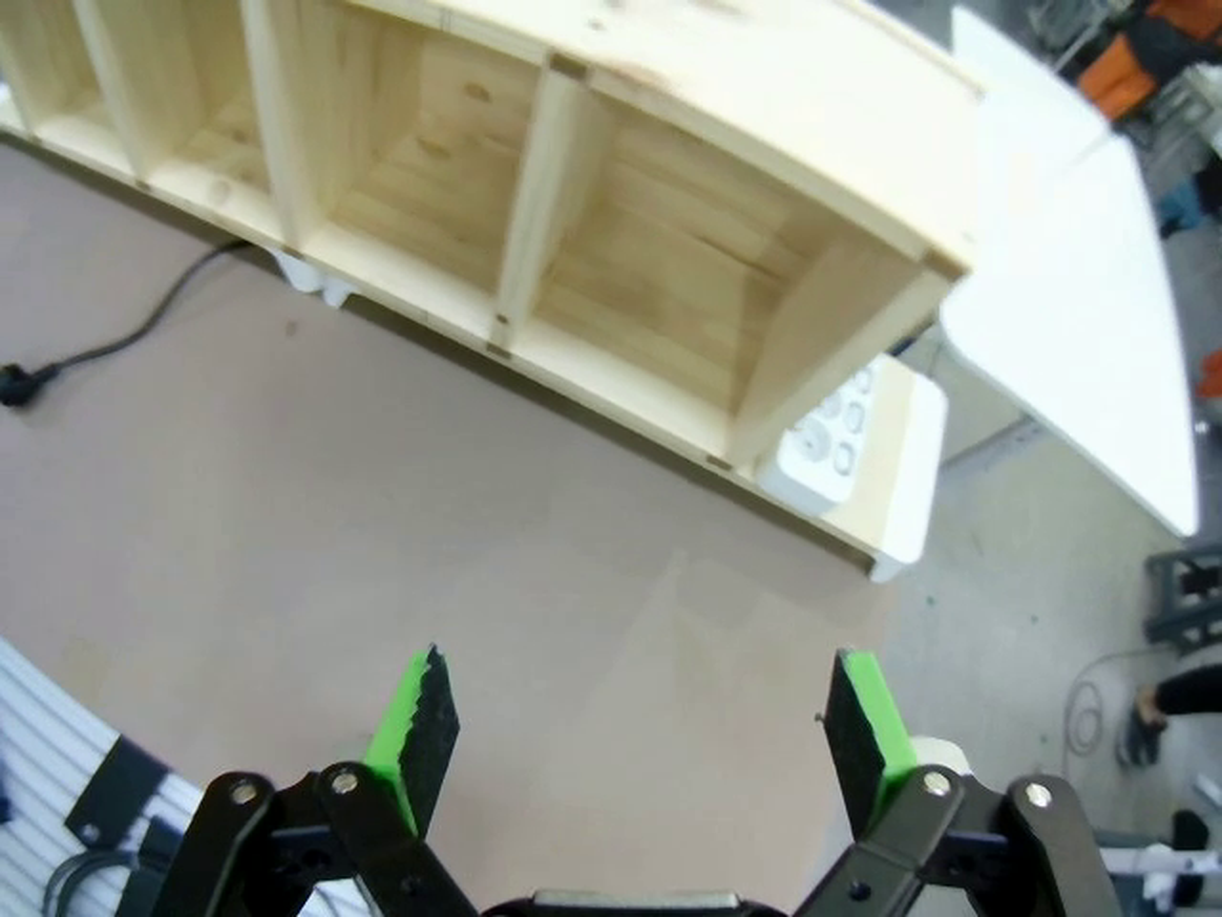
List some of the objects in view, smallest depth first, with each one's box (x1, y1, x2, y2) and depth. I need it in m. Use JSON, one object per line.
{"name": "white power strip", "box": [756, 359, 878, 516], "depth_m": 0.522}
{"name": "wooden cubby shelf", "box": [0, 0, 981, 487], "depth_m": 0.572}
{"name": "white table", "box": [939, 10, 1199, 537], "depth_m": 0.882}
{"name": "black shoe", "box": [1115, 707, 1165, 768], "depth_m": 1.770}
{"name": "dark gray stool", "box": [1144, 544, 1222, 655], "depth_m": 2.032}

